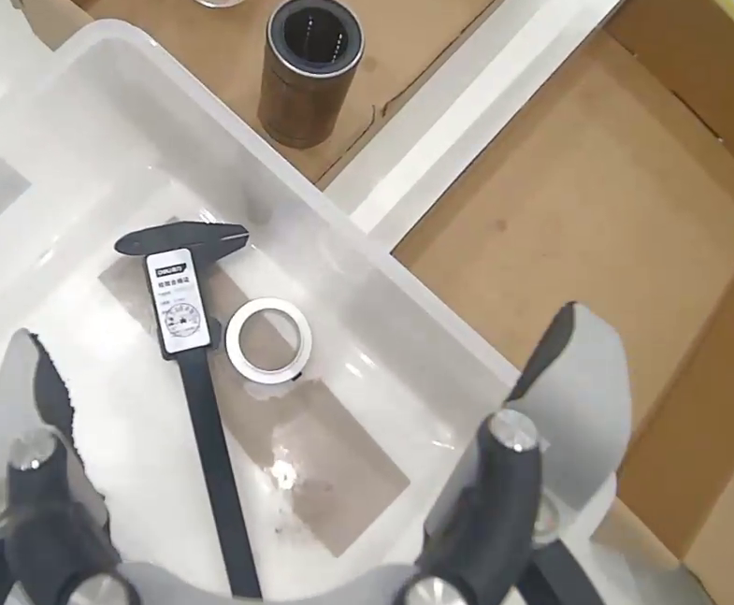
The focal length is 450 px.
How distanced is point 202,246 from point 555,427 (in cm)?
20.3

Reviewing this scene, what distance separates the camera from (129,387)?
0.23 m

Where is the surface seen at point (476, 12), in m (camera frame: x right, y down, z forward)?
(0.081, -0.213, 0.347)

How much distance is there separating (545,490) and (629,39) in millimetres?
407

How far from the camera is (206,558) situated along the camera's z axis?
0.759 feet

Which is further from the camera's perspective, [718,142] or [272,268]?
[718,142]

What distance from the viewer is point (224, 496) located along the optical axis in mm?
230

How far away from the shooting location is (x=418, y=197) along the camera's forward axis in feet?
1.02

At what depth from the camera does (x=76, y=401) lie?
0.730ft

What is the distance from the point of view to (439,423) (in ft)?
0.94

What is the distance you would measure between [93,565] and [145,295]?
209 millimetres

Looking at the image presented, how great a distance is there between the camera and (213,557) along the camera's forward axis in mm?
233

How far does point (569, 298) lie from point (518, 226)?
5.9 centimetres

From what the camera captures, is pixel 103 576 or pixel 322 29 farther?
pixel 322 29

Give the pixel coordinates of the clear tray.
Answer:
(202, 116)

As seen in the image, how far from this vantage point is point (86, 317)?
9.11 inches

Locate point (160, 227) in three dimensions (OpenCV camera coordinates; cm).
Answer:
(-11.4, -4.2, 23.4)
